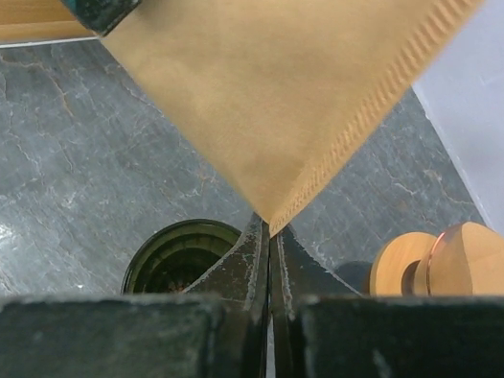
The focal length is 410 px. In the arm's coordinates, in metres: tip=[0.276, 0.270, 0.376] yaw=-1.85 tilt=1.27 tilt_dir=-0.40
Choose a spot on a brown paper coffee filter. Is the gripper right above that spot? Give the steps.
Brown paper coffee filter: pixel (281, 36)
Where the gripper would land: (269, 220)
Offset right in the image ≈ -0.021 m (measured parallel to the ground, though from here the point appears right of the landing spot)
Offset up in the image ≈ 0.027 m
Image right, in the arm's axes = (cos(yaw), sin(yaw)) = (cos(-1.85), sin(-1.85)) = (-0.276, -0.961)
Image up, in the arm's axes = (-sin(yaw), cos(yaw)) = (0.961, -0.276)
Move = offset right × image right + offset up × image up = -0.021 × (-0.276, -0.961) + 0.027 × (0.961, -0.276) = (0.032, 0.013) m
Goal = tip + move = (0.276, 0.270) + (0.032, 0.013) = (0.308, 0.283) m
Distance to move = √(0.032² + 0.013²) = 0.035 m
Lined up (within 0.02 m)? 0.035 ≥ 0.02, so no
